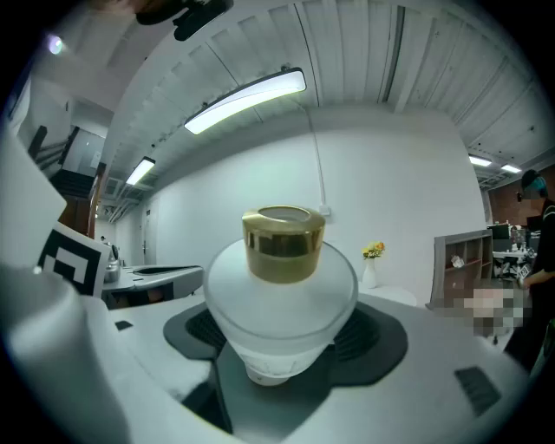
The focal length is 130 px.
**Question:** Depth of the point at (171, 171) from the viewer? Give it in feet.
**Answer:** 7

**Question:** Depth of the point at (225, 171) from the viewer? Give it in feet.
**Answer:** 5

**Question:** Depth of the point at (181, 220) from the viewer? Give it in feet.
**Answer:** 6

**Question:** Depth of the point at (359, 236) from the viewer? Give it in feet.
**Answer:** 3

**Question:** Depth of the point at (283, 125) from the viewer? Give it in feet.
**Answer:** 4

